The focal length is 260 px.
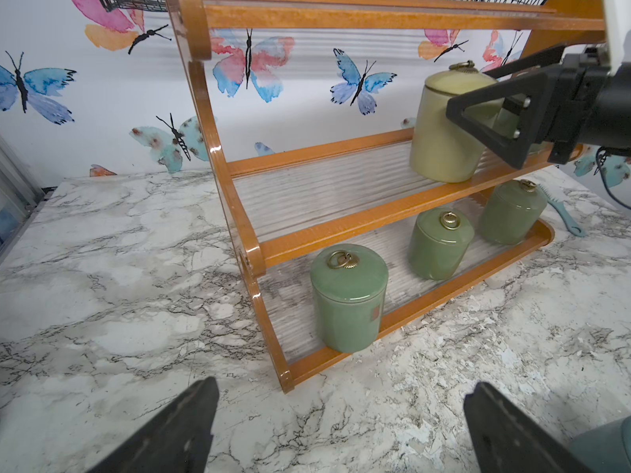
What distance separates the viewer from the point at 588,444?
22.4cm

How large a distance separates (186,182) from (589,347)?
0.700m

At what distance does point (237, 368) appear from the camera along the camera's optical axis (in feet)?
1.011

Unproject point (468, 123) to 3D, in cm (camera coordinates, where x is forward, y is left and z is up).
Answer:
(22.1, -13.4, 9.2)

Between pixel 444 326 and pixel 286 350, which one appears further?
pixel 444 326

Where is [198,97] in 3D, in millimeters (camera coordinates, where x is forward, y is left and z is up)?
(221, 92, 103)

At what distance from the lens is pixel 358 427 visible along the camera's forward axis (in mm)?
265

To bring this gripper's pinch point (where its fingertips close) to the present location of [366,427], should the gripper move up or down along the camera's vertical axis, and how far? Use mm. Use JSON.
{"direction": "down", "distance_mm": 131}

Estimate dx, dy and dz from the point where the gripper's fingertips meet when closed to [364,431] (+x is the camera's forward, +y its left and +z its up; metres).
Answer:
(0.168, -0.042, -0.133)

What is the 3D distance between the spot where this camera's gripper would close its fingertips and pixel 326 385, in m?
0.225

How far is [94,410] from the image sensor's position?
0.283 metres

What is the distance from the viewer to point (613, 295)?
36.8cm

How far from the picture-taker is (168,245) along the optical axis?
1.428ft

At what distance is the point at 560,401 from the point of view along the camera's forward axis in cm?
27.3

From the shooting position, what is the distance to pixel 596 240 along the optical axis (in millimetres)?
450

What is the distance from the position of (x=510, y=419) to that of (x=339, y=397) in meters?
0.247

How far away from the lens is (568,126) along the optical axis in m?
0.189

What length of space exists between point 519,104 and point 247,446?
1.240ft

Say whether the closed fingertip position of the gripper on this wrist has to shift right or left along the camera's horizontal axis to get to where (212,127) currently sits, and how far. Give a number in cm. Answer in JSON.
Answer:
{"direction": "left", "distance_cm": 9.7}

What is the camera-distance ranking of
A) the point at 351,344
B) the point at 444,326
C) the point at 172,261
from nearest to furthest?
the point at 351,344 → the point at 444,326 → the point at 172,261

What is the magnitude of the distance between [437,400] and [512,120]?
27.6 centimetres

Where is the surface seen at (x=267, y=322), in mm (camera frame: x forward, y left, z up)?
(302, 52, -90)

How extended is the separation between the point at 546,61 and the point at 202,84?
12.15 inches

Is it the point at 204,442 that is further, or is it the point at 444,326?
the point at 444,326

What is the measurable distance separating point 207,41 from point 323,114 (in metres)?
0.440

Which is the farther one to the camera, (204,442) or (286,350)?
(286,350)

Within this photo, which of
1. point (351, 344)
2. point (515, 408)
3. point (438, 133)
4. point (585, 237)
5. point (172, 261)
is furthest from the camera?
point (585, 237)
